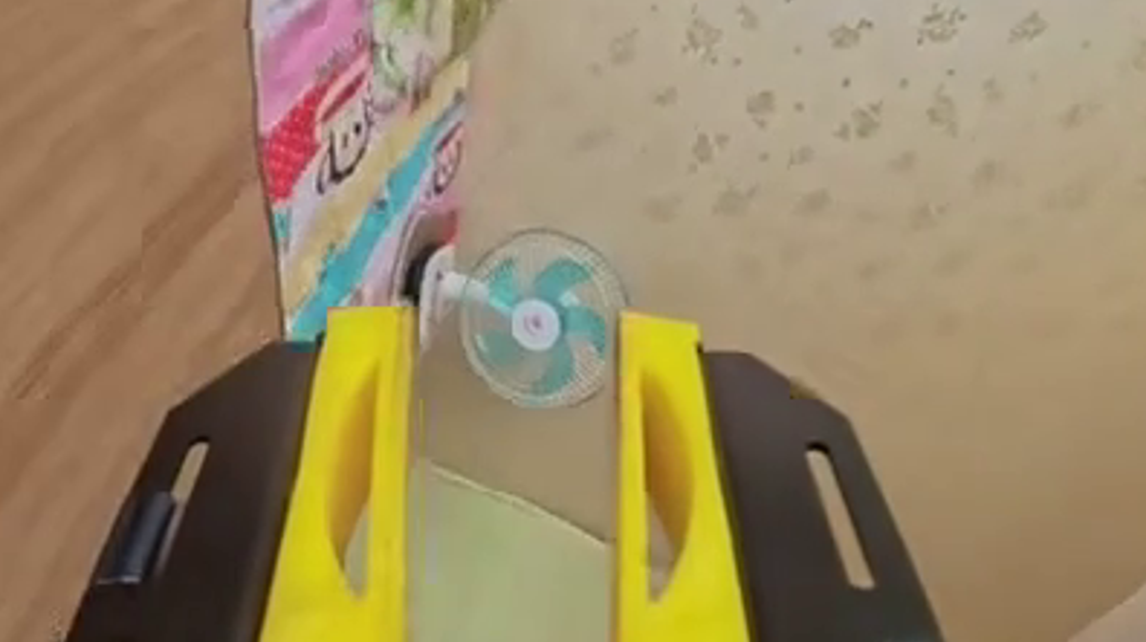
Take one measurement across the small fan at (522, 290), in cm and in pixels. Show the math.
Physical span ≈ 34.2 cm
Edges: (500, 392), (536, 231)
Apparent span = √((536 - 500)² + (392 - 231)²) = 165 px
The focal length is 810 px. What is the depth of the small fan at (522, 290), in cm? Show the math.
Depth = focal length × physical span / apparent span = 810 × 34.2 / 165 = 167.9 cm
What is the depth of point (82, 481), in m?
0.67
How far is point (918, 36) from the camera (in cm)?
135.0
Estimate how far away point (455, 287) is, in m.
1.80
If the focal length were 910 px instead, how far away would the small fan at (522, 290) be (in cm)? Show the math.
Depth = focal length × physical span / apparent span = 910 × 34.2 / 165 = 188.6 cm
